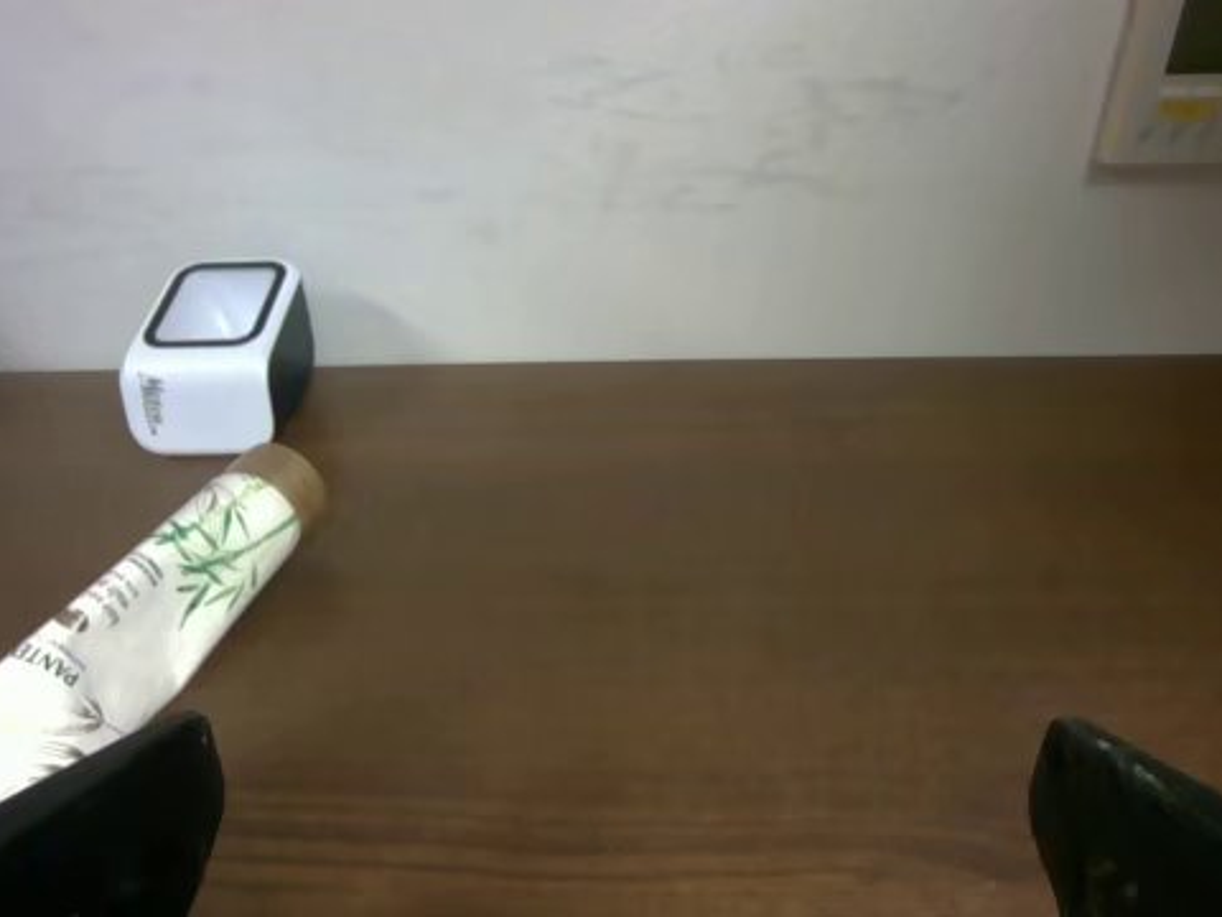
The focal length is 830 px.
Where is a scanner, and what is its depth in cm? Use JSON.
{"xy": [215, 352], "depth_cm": 49.3}
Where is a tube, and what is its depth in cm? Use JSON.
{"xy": [70, 650], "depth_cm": 29.0}
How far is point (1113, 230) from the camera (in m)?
0.59
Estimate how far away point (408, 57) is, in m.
0.53
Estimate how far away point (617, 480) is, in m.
0.48
